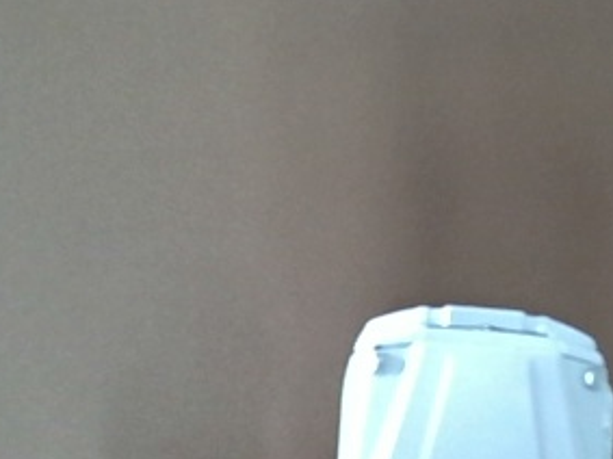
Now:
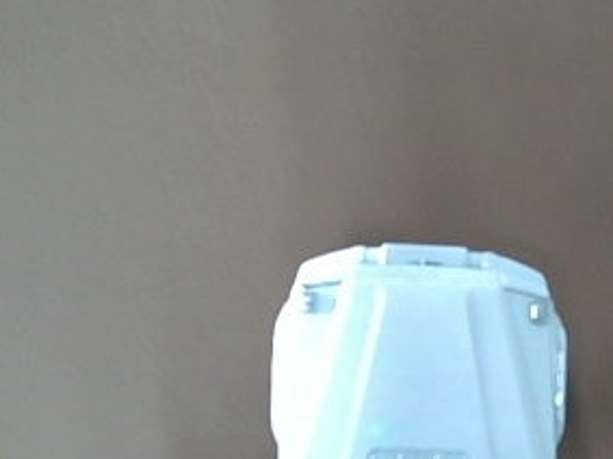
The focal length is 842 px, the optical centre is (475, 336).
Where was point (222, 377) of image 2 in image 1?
[57, 361]
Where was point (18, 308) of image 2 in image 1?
out of view
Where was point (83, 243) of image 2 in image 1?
out of view
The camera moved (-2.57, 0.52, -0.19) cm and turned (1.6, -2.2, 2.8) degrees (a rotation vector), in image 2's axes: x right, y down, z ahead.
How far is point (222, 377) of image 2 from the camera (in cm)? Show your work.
Same point in image 1: (57, 361)
Lens distortion: small
Without the rotation = (57, 361) rotated by (-1.6, 2.2, -2.8) degrees = (98, 403)
Shift in x = 98 - 222 = -124 px
Pixels from centre = 98 - 475 = -377 px
Depth = (focal length * move right - pixels from centre * move ahead) / shift = (842 * (-2.57) - (-377) * (-0.19)) / (-124) = (-2163.94 - 71.63) / (-124) = -2235.57 / (-124) = 18.0 cm
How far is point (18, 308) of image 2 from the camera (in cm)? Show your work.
Same point in image 1: out of view, so can't triangulate
Depth ≈ 17.7 cm
